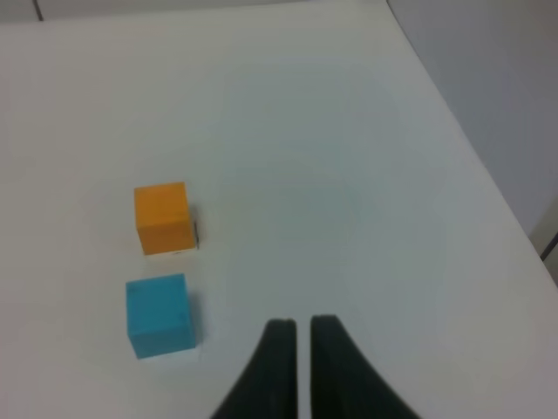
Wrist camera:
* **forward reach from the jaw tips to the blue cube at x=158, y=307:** 21 cm.
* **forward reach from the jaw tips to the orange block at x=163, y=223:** 28 cm.
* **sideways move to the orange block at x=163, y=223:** 8 cm left.
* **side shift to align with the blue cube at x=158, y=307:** 8 cm left.
